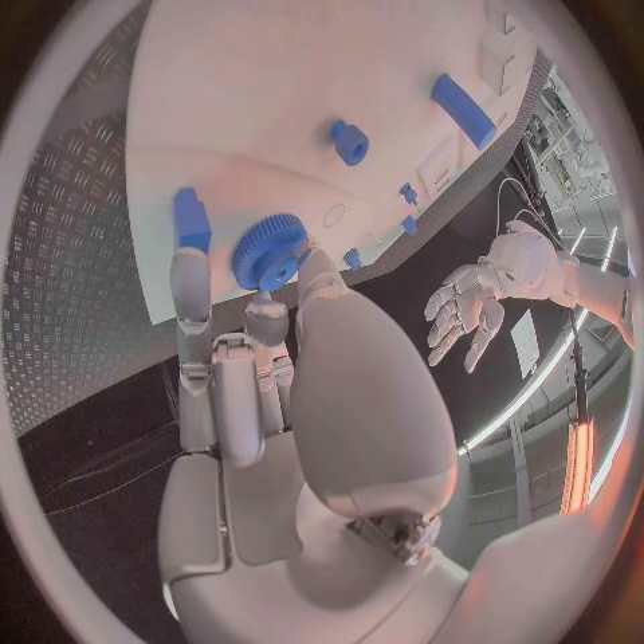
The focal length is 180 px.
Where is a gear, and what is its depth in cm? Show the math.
Position in the image: (267, 250)
Edges: (238, 284), (301, 221)
Span in the image = sqrt((301 - 238)^2 + (284 - 221)^2) = 89 px
Physical span ≈ 5.6 cm
Distance from the camera = focal length * physical span / span in the image = 180 * 5.6 / 89 = 11.3 cm
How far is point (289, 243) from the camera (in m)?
0.12
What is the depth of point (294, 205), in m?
0.11
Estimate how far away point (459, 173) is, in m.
0.22
